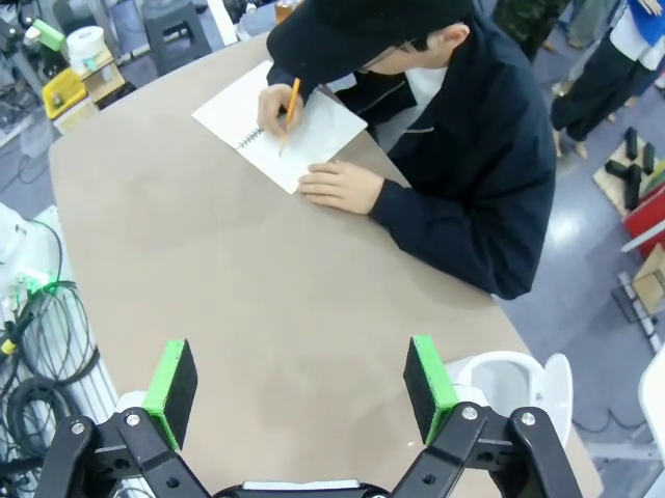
depth of pixel x=85, y=210 (cm)	60.3
far object pixel x=539, y=292 vs pixel x=479, y=314	pixel x=539, y=292
pixel x=10, y=272 depth from viewpoint (cm)	59.1
pixel x=107, y=72 depth from viewpoint (cm)	156.8
